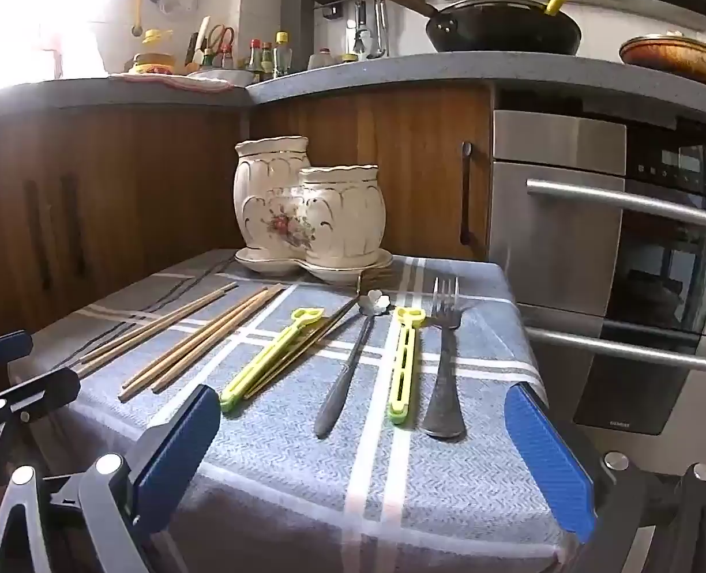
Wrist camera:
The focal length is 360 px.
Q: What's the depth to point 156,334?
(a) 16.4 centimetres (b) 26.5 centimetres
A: b
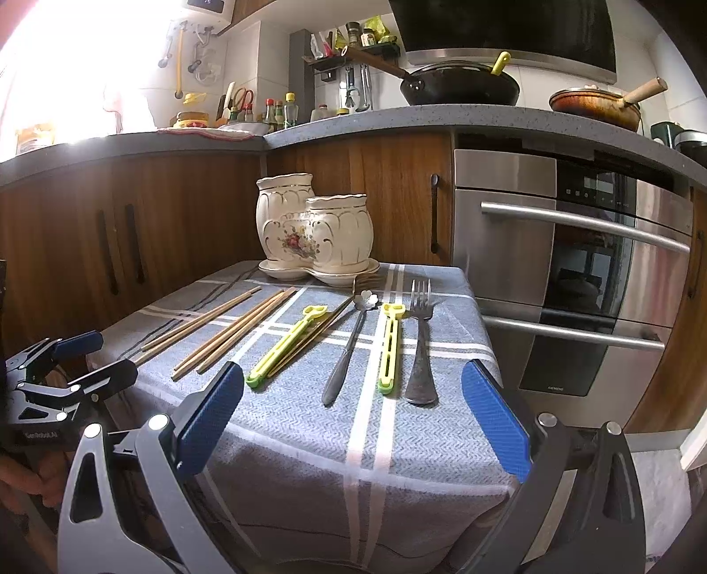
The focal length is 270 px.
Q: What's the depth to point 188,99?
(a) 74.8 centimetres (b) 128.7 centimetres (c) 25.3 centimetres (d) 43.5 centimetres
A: a
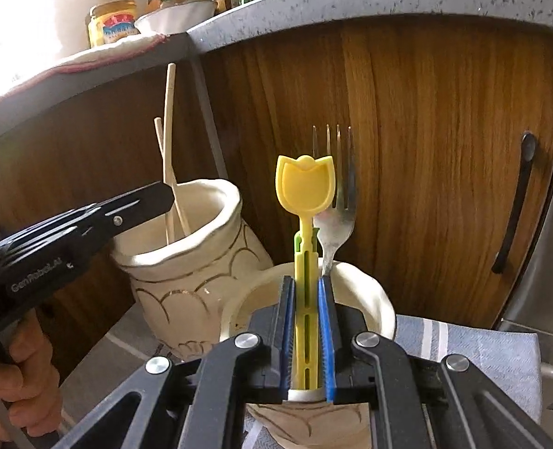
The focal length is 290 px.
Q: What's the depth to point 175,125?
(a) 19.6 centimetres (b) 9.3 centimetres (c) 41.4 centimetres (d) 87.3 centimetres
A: c
